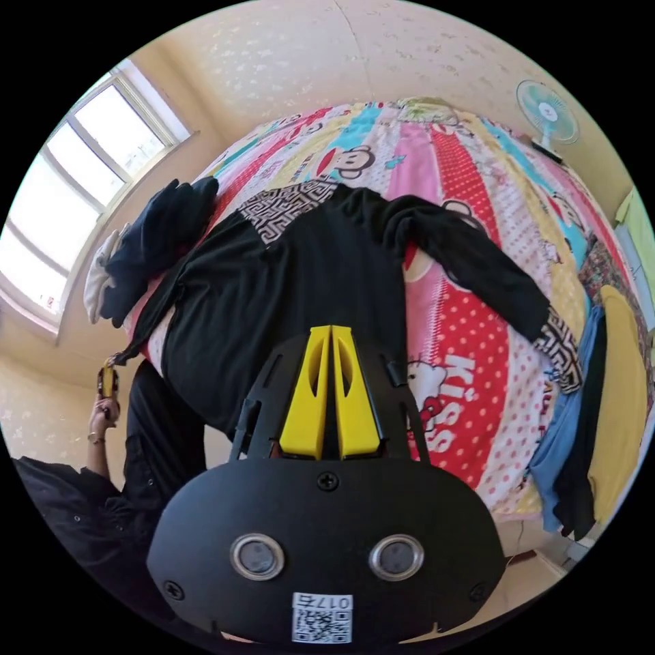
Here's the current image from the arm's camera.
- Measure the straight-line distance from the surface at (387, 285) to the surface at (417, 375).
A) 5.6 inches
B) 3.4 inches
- A) 5.6 inches
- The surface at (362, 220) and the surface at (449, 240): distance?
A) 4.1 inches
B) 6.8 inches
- B) 6.8 inches
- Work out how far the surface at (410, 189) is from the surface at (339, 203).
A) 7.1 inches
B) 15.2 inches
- A) 7.1 inches
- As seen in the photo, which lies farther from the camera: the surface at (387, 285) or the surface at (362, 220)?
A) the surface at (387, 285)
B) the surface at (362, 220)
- B) the surface at (362, 220)
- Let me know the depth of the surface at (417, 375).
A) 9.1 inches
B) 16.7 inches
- A) 9.1 inches
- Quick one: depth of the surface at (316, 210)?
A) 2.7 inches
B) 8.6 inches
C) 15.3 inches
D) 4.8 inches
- C) 15.3 inches
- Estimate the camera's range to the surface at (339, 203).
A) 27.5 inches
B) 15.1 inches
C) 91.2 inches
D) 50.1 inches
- B) 15.1 inches
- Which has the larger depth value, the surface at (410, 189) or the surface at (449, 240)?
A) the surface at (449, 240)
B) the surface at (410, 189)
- B) the surface at (410, 189)
